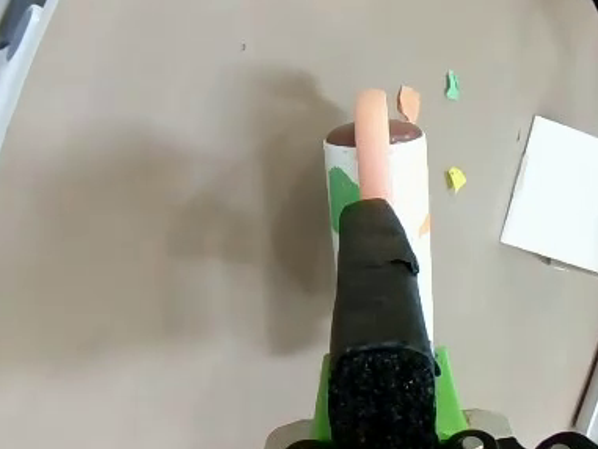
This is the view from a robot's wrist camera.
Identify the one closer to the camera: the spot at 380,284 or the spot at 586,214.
the spot at 380,284

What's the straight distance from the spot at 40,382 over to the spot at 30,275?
approx. 4.1 centimeters

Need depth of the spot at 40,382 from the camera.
approx. 18.9 centimeters

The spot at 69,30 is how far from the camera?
approx. 17.1 centimeters

